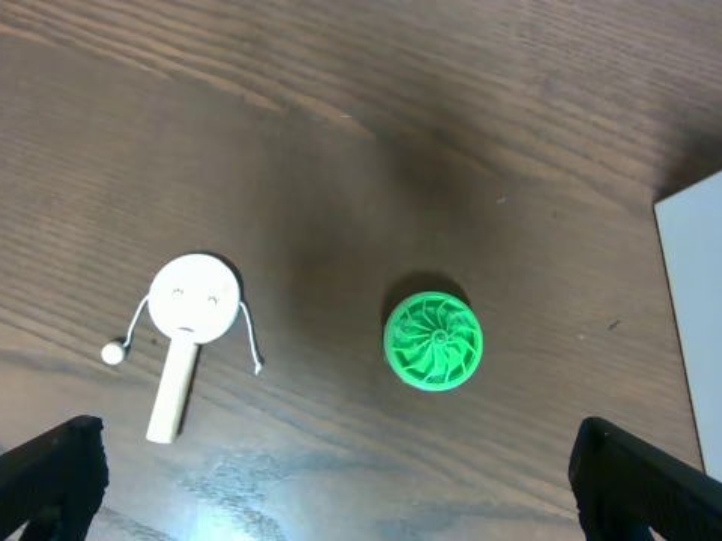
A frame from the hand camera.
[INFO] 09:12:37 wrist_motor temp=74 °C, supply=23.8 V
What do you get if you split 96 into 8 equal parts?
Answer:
Each part is 12.
Pixel (316, 74) and the green ribbed disc @ (432, 338): which is further from the camera?
Answer:
Pixel (316, 74)
Say how much deeper pixel (549, 199) sits than pixel (53, 484). Use centimetres.
Answer:
22.8 centimeters
Work out how far the white rattle @ (191, 325) is from the camera's viewpoint. Use centimetres.
Answer:
26.3 centimeters
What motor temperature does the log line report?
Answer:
The log line reports a wrist motor temperature of 74 °C.
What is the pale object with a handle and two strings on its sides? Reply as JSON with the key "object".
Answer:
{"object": "rattle drum"}
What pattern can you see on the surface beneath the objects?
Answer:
Wood grain
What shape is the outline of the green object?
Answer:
Round
